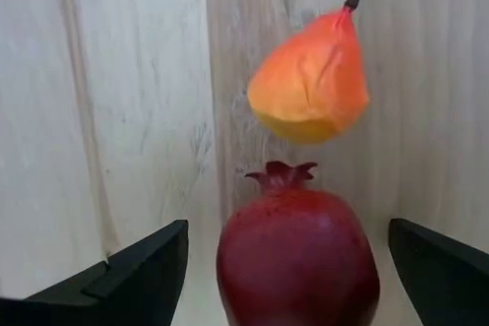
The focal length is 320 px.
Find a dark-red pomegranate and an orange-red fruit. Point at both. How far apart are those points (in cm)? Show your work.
Dark-red pomegranate: pixel (297, 258), depth ≈ 7.2 cm
Orange-red fruit: pixel (310, 81), depth ≈ 7.5 cm
Difference across the image ≈ 4.1 cm
Depth difference = 7.5 − 7.2 = 0.3 cm
Straight-line distance = √(difference across the image² + depth difference²) = √(4.1² + 0.3²) = 4.1 cm
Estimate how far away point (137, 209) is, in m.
0.12
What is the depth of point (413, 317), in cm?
11.7
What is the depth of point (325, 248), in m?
0.07
